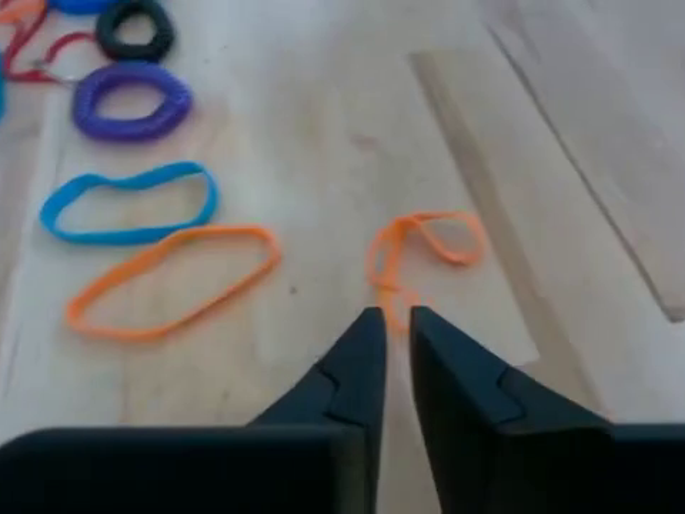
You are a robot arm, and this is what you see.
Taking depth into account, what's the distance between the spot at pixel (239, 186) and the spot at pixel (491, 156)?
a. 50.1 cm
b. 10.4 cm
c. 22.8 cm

b

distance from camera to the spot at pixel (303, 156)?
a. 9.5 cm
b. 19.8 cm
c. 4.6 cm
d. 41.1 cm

b

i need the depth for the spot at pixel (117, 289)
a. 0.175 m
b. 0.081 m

a

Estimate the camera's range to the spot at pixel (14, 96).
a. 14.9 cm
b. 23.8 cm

b

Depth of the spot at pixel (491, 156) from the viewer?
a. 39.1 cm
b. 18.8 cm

b

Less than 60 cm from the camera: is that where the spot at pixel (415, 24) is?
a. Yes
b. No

a

